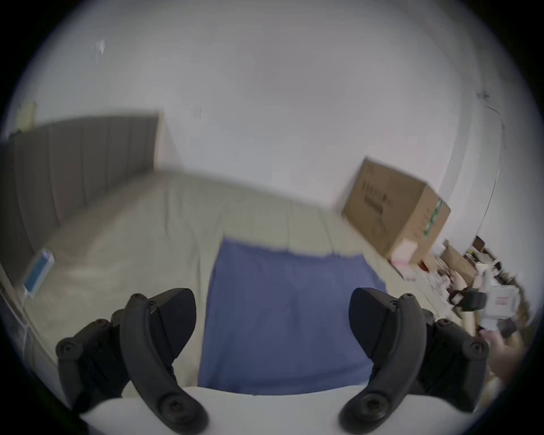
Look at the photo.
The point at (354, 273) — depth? 0.564m.
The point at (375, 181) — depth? 0.981m.
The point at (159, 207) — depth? 0.514m.
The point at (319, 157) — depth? 1.063m.
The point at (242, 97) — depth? 0.811m.
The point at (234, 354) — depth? 0.222m.
